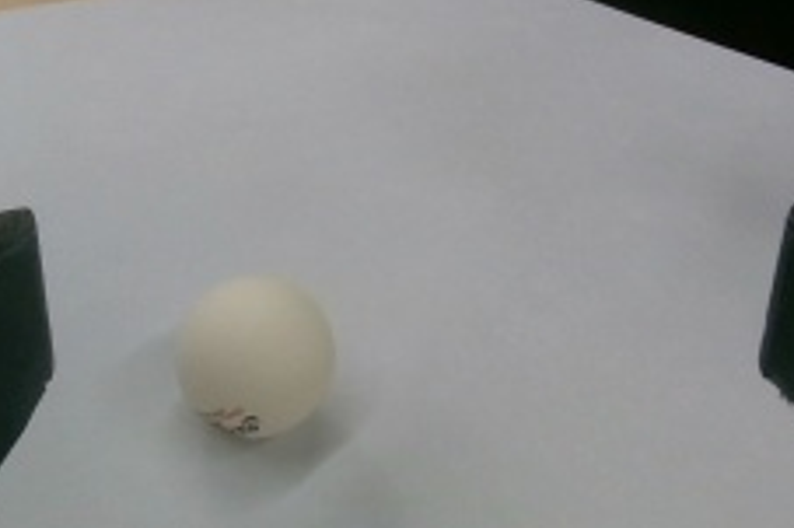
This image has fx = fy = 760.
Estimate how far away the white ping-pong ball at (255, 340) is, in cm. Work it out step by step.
True size: about 3.7 cm
Edges: (255, 277), (255, 435)
Size in pixels = 435 - 277 = 158 px
Depth = focal length * true size / size in pixels = 760 * 3.7 / 158 = 17.8 cm
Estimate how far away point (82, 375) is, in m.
0.205
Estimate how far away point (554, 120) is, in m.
0.370
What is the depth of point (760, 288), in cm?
27.6
